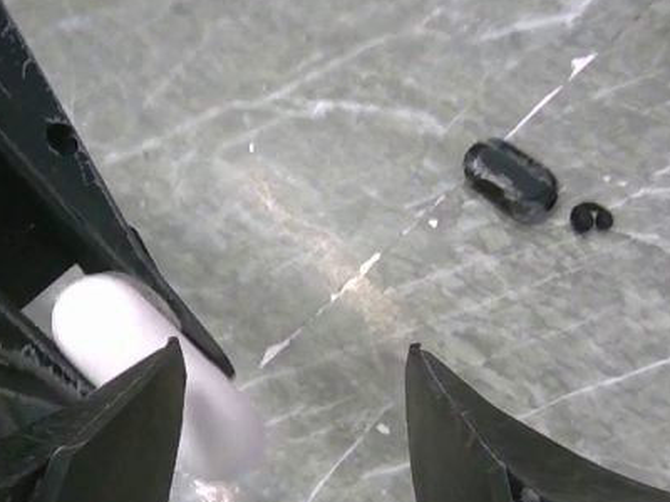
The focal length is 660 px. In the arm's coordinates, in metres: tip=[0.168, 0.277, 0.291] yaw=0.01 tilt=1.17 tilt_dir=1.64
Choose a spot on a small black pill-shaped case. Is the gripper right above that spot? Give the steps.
Small black pill-shaped case: at (510, 178)
Spot straight below the gripper: (371, 439)
Error right in the picture: about 0.095 m
Error up in the picture: about 0.163 m
Picture right, in the arm's axes = (cos(yaw), sin(yaw)) = (cos(0.01), sin(0.01)) = (1.000, 0.010)
Picture up, in the arm's axes = (-sin(yaw), cos(yaw)) = (-0.010, 1.000)
Move = error right * picture right + error up * picture up = 0.095 * (1.000, 0.010) + 0.163 * (-0.010, 1.000) = (0.093, 0.164) m
Target = tip + move = (0.168, 0.277) + (0.093, 0.164) = (0.261, 0.441) m
Distance to move = sqrt(0.093^2 + 0.164^2) = 0.189 m
Lined up (within 0.02 m)? 0.189 >= 0.02, so no
